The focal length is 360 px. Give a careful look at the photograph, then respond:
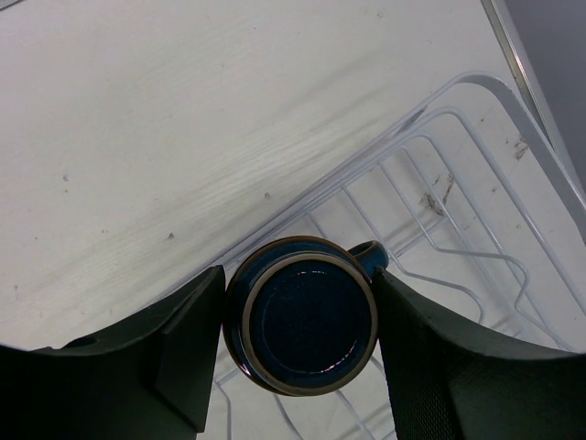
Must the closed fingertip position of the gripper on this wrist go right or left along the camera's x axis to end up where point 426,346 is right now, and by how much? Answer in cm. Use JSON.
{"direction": "right", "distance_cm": 3.1}

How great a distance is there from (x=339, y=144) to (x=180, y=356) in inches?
8.10

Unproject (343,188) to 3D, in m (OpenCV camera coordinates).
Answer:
(0.033, -0.028, 0.272)

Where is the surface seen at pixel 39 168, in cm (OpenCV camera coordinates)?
(-18.4, -4.1, 25.2)

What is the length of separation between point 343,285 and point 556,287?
0.832ft

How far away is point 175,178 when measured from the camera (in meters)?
0.260

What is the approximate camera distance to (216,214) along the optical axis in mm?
264

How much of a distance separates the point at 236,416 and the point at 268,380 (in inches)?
7.09

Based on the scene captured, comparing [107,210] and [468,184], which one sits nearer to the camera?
[107,210]

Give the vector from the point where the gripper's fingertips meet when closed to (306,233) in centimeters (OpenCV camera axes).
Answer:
(0.6, -1.2, 12.1)

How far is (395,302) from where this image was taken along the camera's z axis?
11.4cm

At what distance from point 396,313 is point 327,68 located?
8.25 inches

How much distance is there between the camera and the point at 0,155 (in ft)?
0.816

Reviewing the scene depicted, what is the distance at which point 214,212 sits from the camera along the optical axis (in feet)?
0.867

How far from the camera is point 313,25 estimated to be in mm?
262

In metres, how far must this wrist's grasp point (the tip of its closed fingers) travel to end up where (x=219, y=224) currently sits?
0.131

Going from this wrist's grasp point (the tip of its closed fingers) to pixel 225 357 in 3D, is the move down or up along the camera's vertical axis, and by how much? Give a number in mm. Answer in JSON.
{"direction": "down", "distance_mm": 82}

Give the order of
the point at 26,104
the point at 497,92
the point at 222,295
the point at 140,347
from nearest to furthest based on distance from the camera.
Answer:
the point at 140,347 → the point at 222,295 → the point at 26,104 → the point at 497,92

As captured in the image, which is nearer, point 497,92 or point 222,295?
point 222,295

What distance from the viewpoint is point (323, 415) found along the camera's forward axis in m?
0.281

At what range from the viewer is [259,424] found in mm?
277

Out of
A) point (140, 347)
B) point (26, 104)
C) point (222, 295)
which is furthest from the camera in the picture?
point (26, 104)

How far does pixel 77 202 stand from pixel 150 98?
91 millimetres

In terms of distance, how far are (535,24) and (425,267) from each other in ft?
0.696

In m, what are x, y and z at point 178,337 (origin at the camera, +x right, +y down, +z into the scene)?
(-0.032, 0.030, 0.095)

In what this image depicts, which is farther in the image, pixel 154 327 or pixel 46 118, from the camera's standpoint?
pixel 46 118

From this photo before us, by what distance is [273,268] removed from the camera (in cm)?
13.0
